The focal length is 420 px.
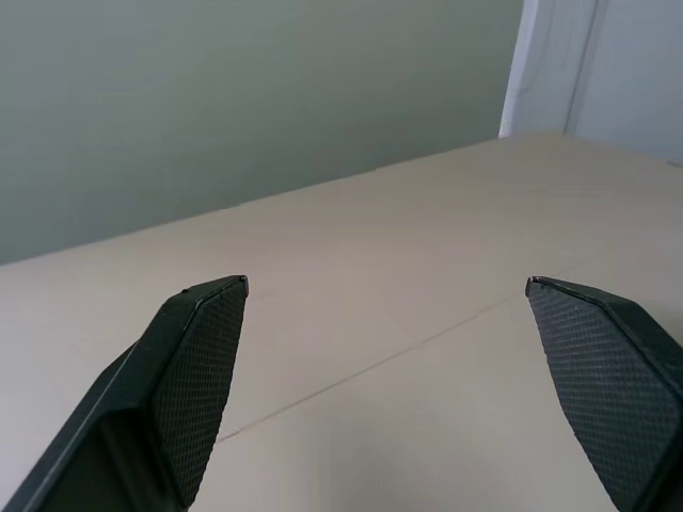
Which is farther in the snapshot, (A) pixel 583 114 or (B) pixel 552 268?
(A) pixel 583 114

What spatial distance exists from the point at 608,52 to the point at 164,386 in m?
1.12

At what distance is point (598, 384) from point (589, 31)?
1.11m

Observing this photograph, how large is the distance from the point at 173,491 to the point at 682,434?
7.5 cm

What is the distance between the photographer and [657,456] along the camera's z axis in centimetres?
6.1

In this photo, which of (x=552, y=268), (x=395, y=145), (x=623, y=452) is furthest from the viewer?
(x=395, y=145)

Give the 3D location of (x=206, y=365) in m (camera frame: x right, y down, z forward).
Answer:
(-0.025, 0.020, 0.076)

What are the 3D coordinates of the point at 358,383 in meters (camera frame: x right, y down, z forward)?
(0.013, 0.109, 0.362)

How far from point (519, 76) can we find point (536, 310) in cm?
105.7

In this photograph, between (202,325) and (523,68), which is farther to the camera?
(523,68)

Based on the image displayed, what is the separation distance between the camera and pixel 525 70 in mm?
972

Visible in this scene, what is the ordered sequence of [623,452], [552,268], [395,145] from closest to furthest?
1. [623,452]
2. [552,268]
3. [395,145]

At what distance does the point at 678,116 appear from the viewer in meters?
0.83

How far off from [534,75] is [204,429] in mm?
1123

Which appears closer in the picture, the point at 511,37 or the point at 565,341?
the point at 565,341

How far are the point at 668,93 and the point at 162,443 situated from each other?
1095 millimetres

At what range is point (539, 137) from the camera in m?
0.89

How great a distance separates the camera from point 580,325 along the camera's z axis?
8.1 centimetres

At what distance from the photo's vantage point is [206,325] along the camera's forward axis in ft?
0.25

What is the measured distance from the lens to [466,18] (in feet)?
2.78

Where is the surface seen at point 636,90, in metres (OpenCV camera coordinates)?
(0.623, -0.355, 0.876)

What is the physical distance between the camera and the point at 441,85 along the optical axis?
2.923 feet

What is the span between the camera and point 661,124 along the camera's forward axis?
2.825ft
